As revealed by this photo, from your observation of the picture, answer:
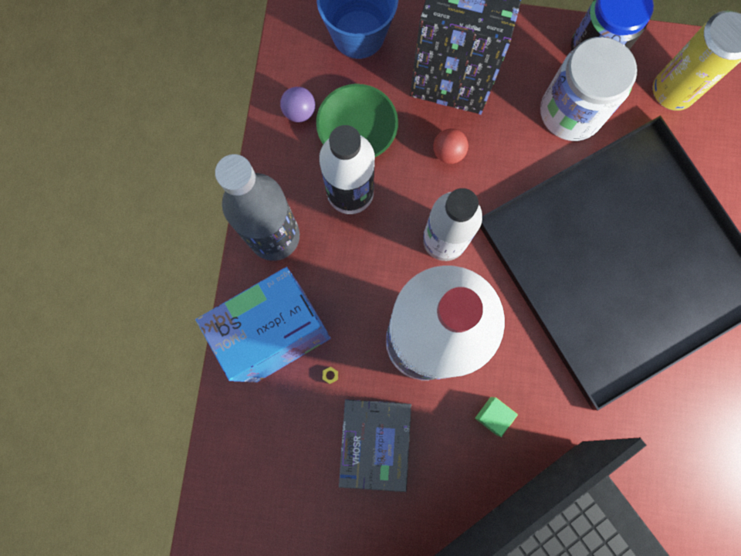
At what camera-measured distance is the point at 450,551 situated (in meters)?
0.669

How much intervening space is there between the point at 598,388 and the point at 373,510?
0.927ft

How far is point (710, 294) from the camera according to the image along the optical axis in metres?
0.763

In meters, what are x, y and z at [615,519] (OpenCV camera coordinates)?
(0.261, 0.257, 0.715)

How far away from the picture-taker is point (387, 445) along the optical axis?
714mm

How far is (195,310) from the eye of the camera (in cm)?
157.4

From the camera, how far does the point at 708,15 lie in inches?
66.68

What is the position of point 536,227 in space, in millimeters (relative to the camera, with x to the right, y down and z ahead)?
(192, -58, 776)

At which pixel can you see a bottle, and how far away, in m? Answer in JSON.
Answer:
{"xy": [452, 224], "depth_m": 0.647}

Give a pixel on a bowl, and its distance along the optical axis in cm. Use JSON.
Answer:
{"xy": [360, 114], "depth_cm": 79.8}

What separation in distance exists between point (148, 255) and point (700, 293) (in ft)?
4.034

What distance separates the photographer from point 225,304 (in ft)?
2.010

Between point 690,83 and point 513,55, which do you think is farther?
point 513,55

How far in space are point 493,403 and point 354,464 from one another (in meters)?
0.162

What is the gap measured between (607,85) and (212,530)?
2.058 feet

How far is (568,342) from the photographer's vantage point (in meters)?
0.755

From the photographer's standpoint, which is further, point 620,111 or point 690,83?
point 620,111

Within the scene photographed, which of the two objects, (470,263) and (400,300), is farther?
(470,263)

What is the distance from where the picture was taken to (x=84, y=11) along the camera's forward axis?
5.569 feet
